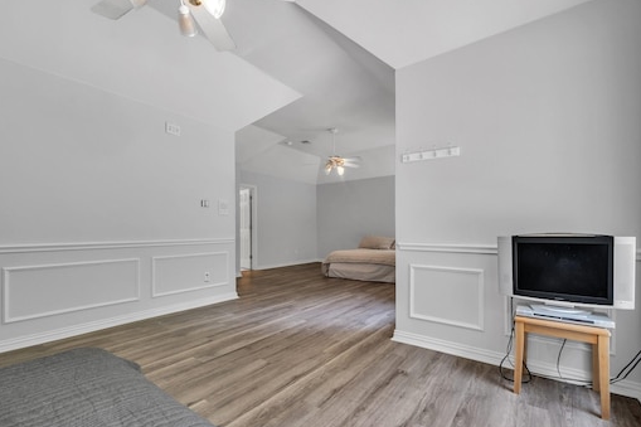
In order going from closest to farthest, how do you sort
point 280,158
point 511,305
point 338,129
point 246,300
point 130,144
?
point 511,305 → point 130,144 → point 246,300 → point 338,129 → point 280,158

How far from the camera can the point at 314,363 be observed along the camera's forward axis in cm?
221

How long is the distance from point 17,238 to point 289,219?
6.02 metres

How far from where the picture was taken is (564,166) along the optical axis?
209 centimetres

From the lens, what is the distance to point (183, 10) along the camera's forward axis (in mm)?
1783

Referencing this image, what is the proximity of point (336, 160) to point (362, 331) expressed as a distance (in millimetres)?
3875

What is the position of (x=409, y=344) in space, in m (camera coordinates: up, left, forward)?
(-1.18, -0.79, 2.61)

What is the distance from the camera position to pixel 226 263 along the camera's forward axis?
4328 millimetres

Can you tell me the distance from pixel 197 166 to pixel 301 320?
2416 mm

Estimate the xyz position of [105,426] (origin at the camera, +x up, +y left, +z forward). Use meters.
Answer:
(-0.51, 0.51, 0.67)

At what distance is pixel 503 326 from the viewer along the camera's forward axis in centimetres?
220

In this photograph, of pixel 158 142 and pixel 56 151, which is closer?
pixel 56 151

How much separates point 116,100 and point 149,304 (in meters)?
2.27

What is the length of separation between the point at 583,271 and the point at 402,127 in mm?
1726

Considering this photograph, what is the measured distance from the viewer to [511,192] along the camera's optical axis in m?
2.27

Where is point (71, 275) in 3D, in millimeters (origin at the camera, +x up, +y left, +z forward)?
(-611, 2425, 2827)

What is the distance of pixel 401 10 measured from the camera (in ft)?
7.44

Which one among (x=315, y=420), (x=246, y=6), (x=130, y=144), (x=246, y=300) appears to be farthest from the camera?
(x=246, y=300)

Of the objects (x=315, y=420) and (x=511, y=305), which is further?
(x=511, y=305)

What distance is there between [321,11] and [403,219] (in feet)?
5.87

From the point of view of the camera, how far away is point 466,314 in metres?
2.39

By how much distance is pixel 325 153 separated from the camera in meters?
7.72

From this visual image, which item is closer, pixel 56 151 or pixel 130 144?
pixel 56 151
